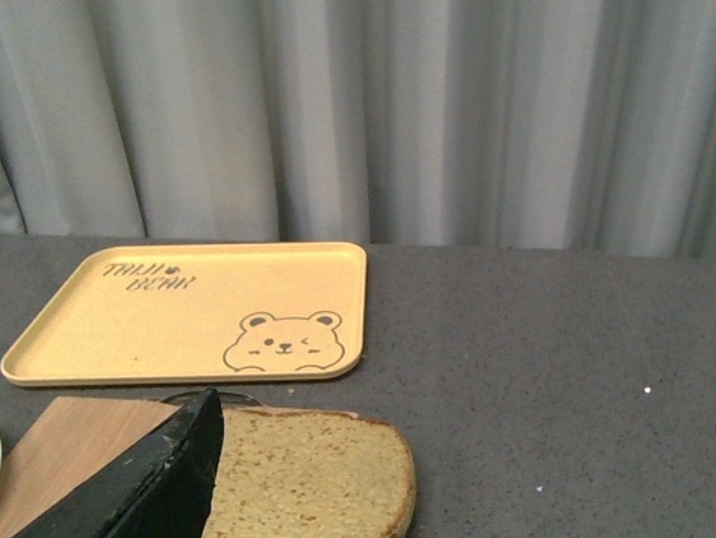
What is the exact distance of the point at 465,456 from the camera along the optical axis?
0.432m

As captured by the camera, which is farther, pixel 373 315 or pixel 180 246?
pixel 180 246

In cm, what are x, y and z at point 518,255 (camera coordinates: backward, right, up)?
(-70.3, 19.1, 1.6)

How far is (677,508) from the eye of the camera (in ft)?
1.252

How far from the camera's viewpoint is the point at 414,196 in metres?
0.719

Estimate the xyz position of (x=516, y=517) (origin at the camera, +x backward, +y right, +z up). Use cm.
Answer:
(-38.6, 10.4, -16.3)

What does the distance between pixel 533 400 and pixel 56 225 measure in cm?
60.9

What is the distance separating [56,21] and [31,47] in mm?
38

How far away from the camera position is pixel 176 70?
63.6cm

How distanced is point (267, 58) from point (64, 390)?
1.259 feet

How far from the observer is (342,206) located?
2.318 ft

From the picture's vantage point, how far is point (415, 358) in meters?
0.537

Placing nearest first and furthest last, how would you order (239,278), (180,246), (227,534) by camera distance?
(227,534), (239,278), (180,246)

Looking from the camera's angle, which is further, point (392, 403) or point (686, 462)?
point (392, 403)

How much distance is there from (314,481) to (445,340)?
0.214m

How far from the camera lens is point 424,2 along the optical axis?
60.3 centimetres

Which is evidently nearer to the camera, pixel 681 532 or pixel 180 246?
pixel 681 532

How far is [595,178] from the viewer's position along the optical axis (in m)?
0.683

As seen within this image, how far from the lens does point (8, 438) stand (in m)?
0.477

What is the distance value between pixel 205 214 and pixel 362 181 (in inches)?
7.45

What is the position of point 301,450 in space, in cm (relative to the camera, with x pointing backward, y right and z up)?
(-40.8, -3.7, -12.2)

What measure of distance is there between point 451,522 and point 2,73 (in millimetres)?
646

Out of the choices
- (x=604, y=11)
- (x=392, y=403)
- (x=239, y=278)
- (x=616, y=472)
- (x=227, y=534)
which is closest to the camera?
(x=227, y=534)
